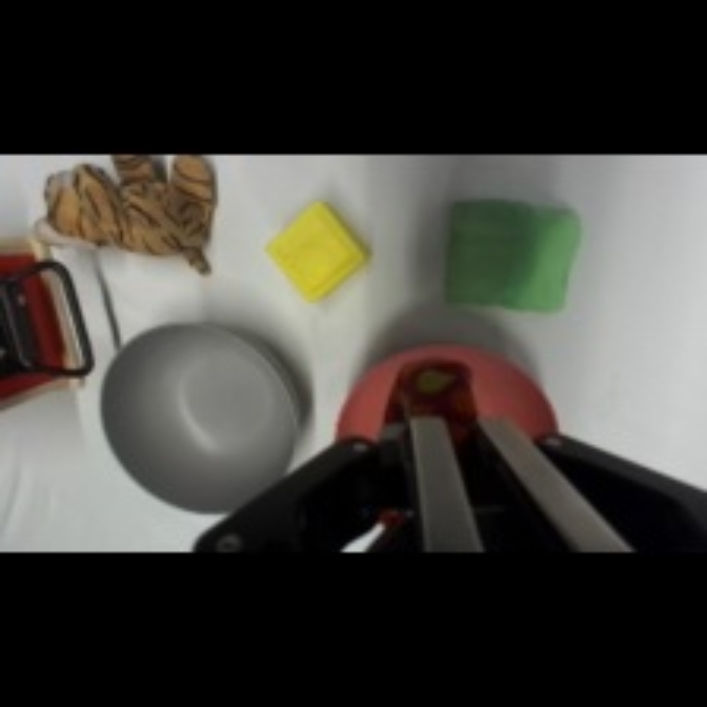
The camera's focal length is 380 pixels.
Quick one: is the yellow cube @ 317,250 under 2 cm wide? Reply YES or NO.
NO

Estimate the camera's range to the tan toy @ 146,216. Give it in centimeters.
26 cm

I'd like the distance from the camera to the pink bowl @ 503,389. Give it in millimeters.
316 mm

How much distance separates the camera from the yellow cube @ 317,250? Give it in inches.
11 in

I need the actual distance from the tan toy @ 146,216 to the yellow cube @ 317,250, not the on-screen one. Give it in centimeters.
12 cm

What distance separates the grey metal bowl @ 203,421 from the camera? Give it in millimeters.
383 mm

